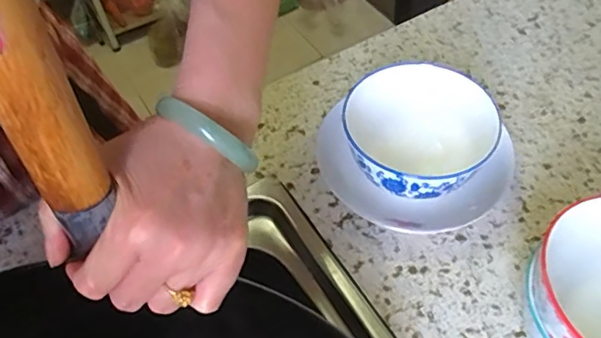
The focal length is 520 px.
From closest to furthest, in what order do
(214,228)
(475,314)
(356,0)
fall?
(214,228), (475,314), (356,0)

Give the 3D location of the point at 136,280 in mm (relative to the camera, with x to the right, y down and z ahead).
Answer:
(-85, 58, 266)

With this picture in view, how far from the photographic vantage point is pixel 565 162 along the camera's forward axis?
47.9 centimetres

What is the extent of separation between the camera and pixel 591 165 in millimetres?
475

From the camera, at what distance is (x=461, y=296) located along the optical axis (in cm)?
40.8

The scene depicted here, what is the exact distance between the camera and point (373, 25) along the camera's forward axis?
6.065 ft

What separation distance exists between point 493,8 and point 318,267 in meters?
0.400

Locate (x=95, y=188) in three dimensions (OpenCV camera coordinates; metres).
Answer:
(-0.096, 0.009, 0.242)

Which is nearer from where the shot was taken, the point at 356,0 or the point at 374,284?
the point at 374,284

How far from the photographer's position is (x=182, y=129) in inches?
10.95

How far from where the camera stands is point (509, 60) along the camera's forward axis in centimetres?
56.4

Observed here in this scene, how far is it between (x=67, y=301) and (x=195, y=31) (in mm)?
265

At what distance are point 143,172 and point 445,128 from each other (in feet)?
0.980

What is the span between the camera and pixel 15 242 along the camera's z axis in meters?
0.464

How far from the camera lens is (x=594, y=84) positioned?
53.4cm

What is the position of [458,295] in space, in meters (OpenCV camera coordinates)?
(0.125, 0.100, 0.408)

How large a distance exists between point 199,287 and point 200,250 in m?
0.026

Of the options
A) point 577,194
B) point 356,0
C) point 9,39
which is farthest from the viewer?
point 356,0

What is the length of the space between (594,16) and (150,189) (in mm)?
577

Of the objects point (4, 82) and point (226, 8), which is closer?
point (4, 82)

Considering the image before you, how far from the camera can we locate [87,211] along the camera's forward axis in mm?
246

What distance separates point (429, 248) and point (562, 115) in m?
0.209

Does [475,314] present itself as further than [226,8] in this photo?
Yes
